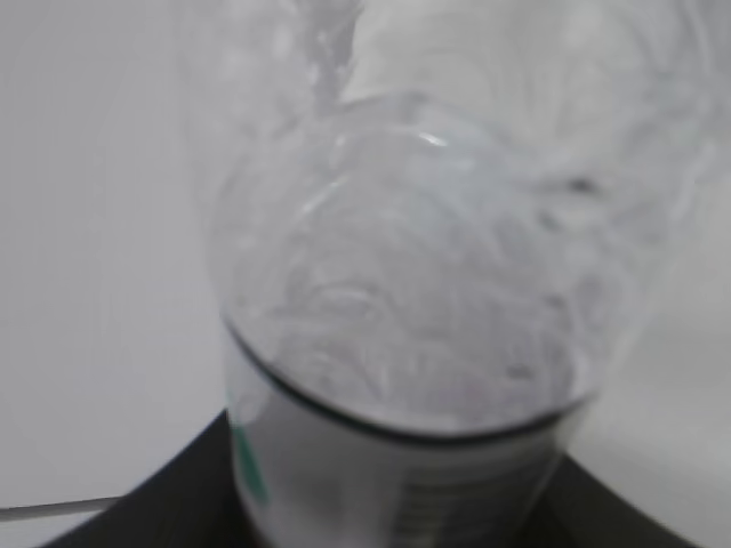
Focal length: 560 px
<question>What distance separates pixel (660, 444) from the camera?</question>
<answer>0.228 m</answer>
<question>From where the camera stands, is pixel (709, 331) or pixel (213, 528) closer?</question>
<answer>pixel (213, 528)</answer>
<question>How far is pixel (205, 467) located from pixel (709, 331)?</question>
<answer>0.211 m</answer>
